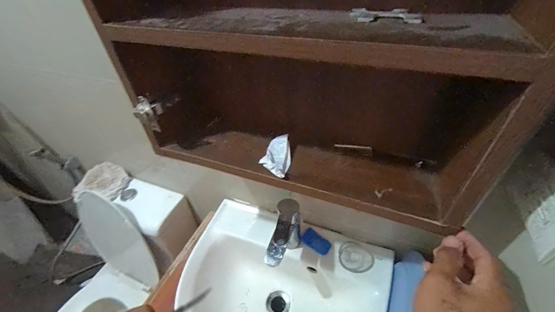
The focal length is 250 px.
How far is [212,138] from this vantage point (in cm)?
47.0

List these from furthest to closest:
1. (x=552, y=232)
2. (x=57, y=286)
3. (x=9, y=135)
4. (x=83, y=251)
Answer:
(x=83, y=251), (x=57, y=286), (x=9, y=135), (x=552, y=232)

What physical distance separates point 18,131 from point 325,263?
1272 mm

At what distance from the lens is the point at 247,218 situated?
709 millimetres

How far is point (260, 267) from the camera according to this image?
0.699 m

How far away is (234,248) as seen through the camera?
697mm

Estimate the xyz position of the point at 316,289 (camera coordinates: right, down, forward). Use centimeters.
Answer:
(10.1, 34.9, 65.7)

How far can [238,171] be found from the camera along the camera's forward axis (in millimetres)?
420

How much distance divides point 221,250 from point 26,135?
3.280 feet

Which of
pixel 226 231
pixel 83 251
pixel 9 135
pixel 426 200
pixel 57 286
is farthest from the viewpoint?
pixel 83 251

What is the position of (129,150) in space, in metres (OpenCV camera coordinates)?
(-0.548, -0.021, 0.934)

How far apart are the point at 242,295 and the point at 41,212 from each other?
1.311m

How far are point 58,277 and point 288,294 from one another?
1133 mm

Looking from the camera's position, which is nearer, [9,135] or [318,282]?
[318,282]

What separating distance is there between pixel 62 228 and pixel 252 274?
1332 mm

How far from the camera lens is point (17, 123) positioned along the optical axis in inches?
38.68

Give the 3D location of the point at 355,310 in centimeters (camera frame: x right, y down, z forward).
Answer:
(17.9, 35.4, 57.6)

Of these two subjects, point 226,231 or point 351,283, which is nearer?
point 351,283

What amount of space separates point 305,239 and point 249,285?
0.664ft

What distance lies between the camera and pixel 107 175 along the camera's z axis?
86.3 centimetres

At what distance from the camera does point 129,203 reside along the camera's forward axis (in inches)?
32.40

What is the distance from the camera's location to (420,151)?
1.385 ft
